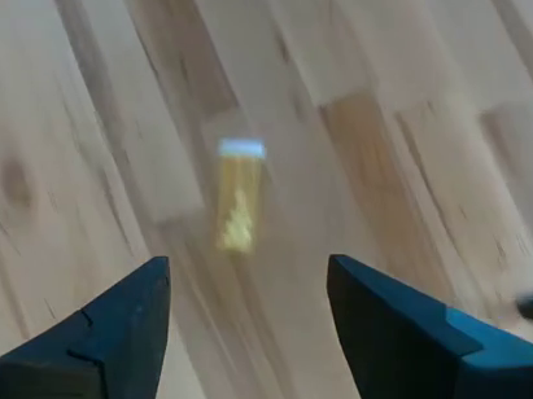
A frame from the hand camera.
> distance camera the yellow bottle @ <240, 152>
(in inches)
10.5
